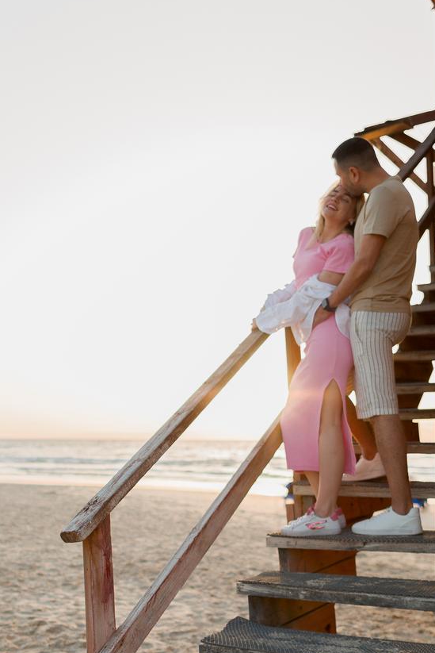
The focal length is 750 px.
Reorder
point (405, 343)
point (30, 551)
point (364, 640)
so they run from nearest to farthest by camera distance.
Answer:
point (364, 640)
point (405, 343)
point (30, 551)

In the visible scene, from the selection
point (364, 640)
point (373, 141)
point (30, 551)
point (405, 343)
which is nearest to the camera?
point (364, 640)

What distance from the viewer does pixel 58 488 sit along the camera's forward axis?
58.9ft

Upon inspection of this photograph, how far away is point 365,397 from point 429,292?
2860 millimetres

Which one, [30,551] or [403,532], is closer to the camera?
[403,532]

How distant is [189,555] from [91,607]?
0.49 meters

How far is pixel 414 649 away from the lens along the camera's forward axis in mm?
2688

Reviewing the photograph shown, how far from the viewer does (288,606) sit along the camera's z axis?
325cm

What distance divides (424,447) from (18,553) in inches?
246

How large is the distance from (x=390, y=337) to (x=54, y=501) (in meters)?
12.7

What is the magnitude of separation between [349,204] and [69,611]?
429 cm

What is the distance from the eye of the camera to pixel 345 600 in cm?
299

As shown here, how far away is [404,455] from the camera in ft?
11.1

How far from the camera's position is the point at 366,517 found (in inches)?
158

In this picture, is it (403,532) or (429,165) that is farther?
(429,165)

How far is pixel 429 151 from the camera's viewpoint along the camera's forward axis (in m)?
7.43

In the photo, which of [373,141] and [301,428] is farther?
[373,141]

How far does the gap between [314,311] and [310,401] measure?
42 centimetres

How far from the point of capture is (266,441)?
12.1ft

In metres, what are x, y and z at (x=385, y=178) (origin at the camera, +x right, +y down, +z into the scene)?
(0.76, -0.67, 3.59)

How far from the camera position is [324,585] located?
3.09 metres

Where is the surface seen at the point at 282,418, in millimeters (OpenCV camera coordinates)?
(308, 445, 3643)

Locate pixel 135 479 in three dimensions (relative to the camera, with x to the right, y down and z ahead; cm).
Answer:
(-30, 57, 275)
